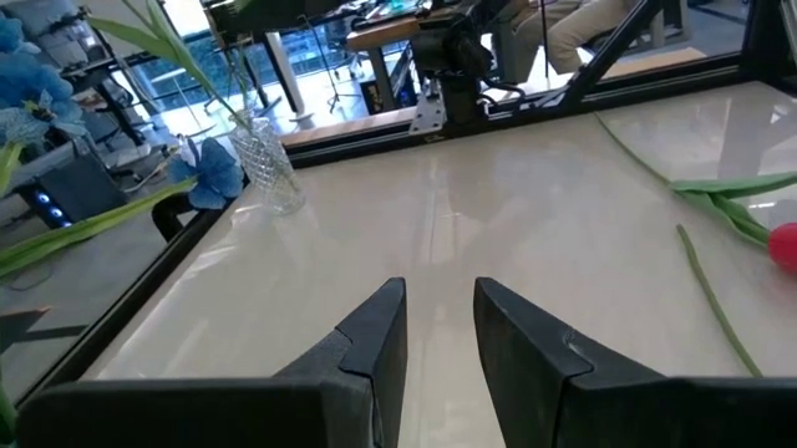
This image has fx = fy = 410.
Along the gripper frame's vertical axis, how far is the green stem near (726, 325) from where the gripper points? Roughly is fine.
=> Go 8 cm down.
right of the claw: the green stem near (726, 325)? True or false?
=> true
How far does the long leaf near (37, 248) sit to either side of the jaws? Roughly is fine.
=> Maybe 15 cm to the left.
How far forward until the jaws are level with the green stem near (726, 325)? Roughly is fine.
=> 11 cm ahead.
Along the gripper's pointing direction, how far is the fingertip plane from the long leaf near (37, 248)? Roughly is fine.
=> Still 4 cm.
